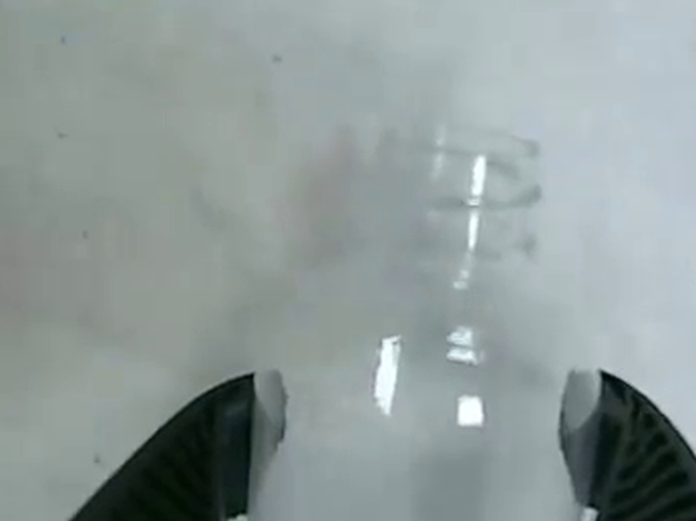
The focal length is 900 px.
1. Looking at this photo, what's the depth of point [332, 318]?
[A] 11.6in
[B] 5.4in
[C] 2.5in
[B]
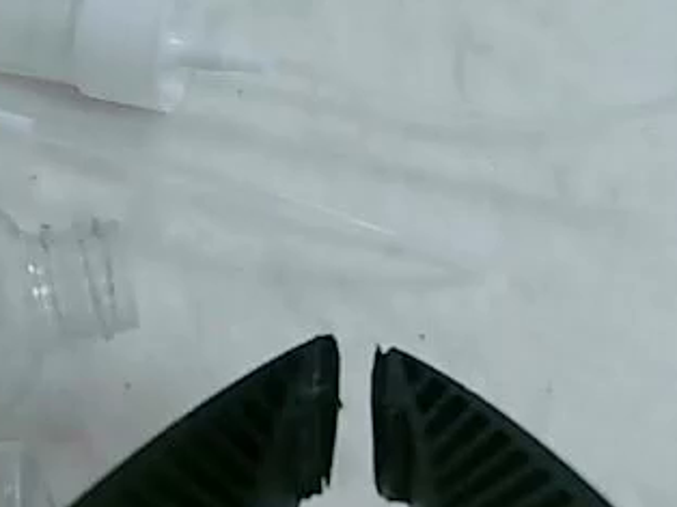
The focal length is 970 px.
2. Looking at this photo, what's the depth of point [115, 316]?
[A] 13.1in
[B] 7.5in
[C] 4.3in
[B]
